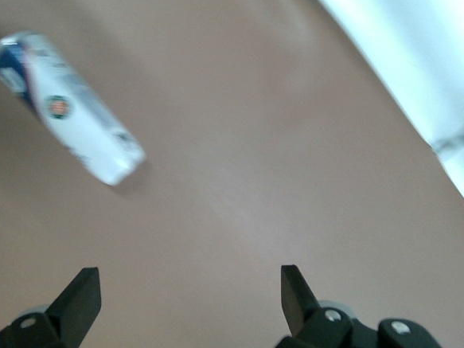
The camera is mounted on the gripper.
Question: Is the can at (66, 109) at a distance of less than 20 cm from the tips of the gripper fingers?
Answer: no

